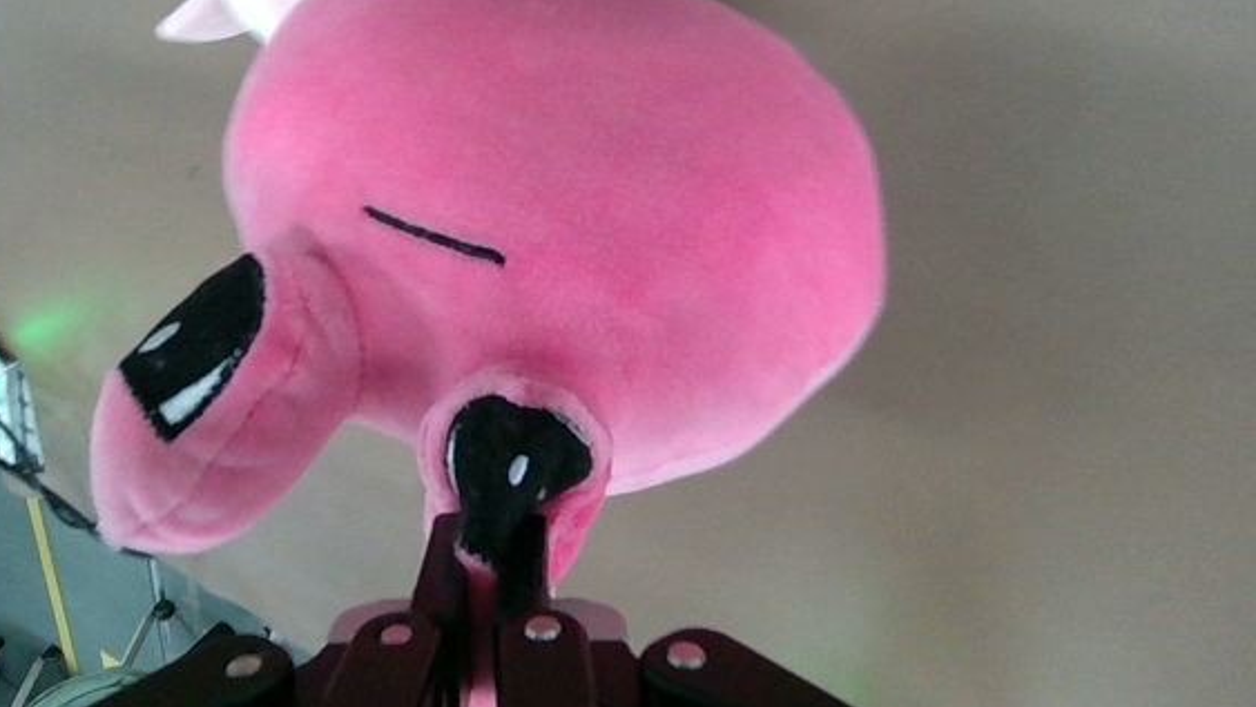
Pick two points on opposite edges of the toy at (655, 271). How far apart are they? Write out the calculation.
True size ≈ 16.8 cm
Endpoints: (241, 240), (882, 288)
Size in the image = √((882 − 241)² + (288 − 240)²) = 643 px
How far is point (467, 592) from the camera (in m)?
0.138
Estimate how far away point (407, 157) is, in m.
0.200
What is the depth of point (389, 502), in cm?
75.8
